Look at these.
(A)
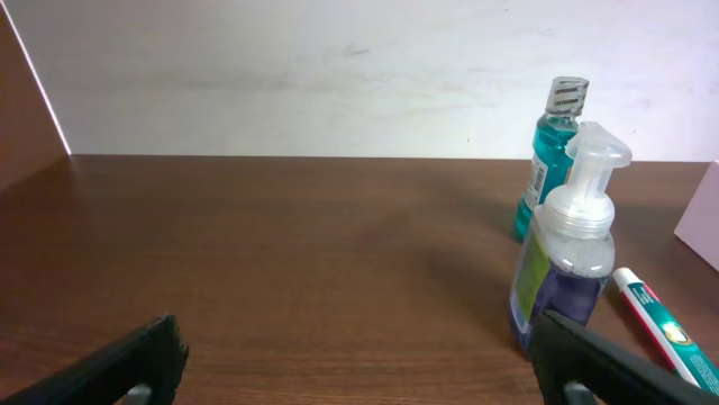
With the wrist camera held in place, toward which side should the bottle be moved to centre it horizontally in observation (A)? Left.
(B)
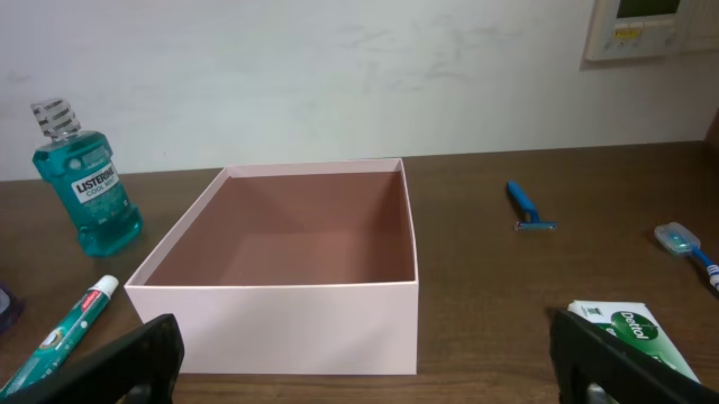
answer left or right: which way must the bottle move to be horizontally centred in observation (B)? Right.
